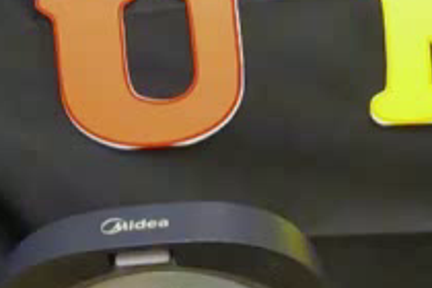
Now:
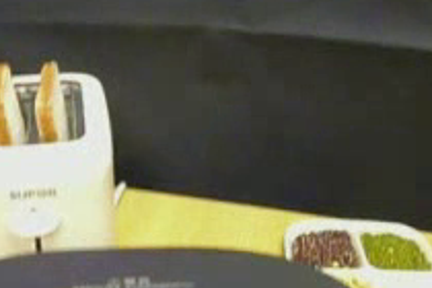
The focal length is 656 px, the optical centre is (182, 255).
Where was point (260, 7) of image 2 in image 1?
[304, 212]
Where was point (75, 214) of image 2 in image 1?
out of view
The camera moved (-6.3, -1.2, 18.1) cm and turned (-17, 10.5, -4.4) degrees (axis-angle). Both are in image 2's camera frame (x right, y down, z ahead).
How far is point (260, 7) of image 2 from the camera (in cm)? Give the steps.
In image 1: (304, 212)
Lens distortion: too large to triangulate
Depth ≈ 66.5 cm
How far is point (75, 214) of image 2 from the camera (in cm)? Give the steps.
In image 1: out of view, so can't triangulate
Depth ≈ 46.7 cm
